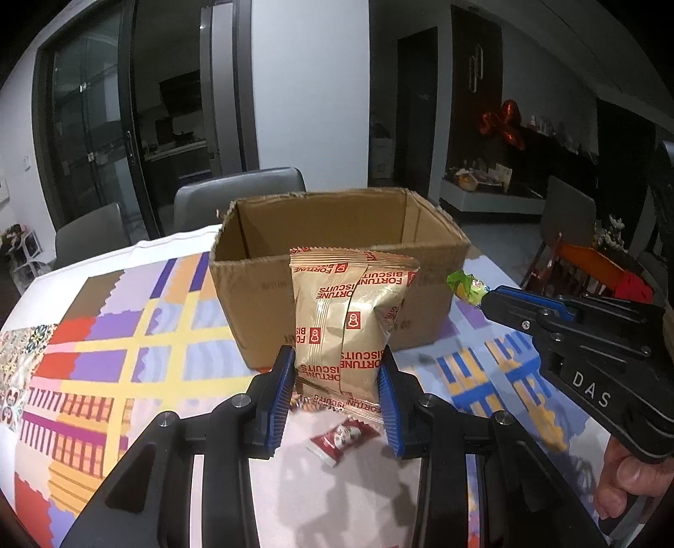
- At what distance from the camera does the spot at pixel column 140, row 119 appear? (Unit: cm) Return JSON.
- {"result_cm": 219.1}
- At what distance from the camera does the spot at pixel column 533, row 249 appear? (Unit: cm) Return JSON.
- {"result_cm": 195.0}
- At what distance from the camera does the spot at pixel column 298, row 73 appear? (Unit: cm) Return JSON.
- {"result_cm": 93.0}
- At what distance from the camera does the spot at pixel column 378, row 408 appear? (Unit: cm) Return JSON.
- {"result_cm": 10.4}
- At what distance from the camera does the spot at pixel column 504, row 293 appear? (Unit: cm) Return JSON.
- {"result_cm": 13.7}
- At what distance from the camera does the spot at pixel column 386, row 260 appear? (Unit: cm) Return JSON.
- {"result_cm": 10.7}
